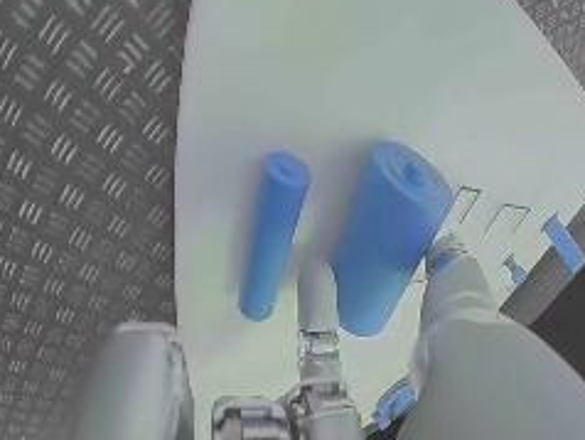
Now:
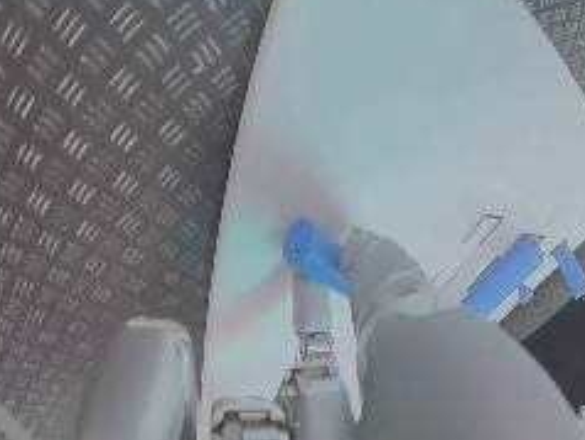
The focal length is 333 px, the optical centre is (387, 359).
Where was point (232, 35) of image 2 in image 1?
[157, 28]
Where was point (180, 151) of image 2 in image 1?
[121, 155]
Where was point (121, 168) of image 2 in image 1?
[65, 182]
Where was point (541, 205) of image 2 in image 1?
[525, 177]
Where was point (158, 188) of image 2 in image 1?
[104, 197]
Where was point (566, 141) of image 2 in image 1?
[543, 104]
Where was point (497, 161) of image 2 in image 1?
[469, 130]
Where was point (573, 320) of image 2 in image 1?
[575, 303]
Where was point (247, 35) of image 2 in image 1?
[171, 25]
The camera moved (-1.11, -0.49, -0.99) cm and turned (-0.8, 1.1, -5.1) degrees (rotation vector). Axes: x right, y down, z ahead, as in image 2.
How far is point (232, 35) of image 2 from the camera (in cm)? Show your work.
In image 1: (157, 28)
Lens distortion: too large to triangulate
Depth by eye ≈ 5.7 cm
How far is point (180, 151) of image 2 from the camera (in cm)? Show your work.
In image 1: (121, 155)
Lens distortion: too large to triangulate
Depth by eye ≈ 7.2 cm
